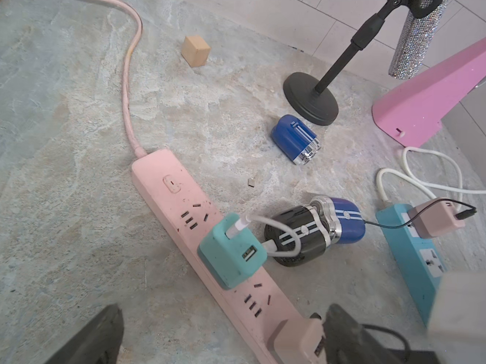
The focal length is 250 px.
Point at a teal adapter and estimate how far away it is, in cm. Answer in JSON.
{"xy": [232, 258], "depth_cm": 19.4}
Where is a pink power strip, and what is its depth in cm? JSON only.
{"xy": [257, 305], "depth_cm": 21.7}
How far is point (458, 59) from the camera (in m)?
0.425
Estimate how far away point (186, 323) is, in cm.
20.5
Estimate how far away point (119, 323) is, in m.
0.093
